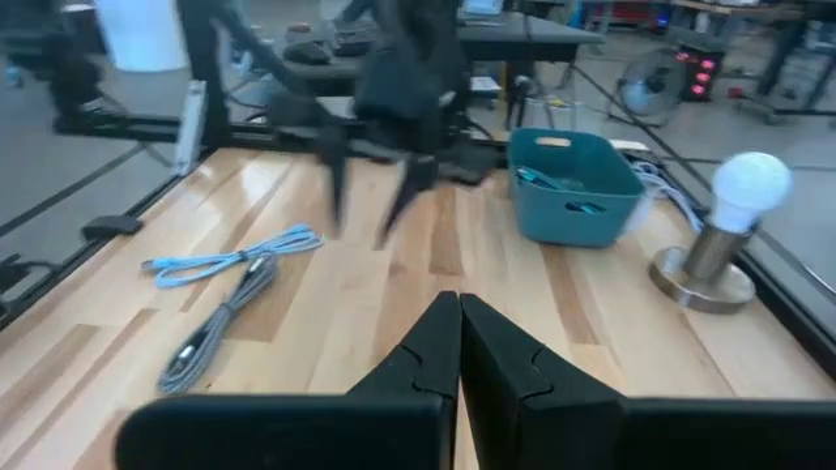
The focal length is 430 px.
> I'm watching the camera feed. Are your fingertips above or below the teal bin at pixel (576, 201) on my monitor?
below
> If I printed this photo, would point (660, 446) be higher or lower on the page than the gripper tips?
lower
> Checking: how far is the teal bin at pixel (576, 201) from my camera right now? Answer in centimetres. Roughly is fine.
47 centimetres
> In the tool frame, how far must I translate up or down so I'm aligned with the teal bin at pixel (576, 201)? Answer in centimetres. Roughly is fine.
7 centimetres down
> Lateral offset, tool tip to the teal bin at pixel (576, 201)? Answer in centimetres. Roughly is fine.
16 centimetres right
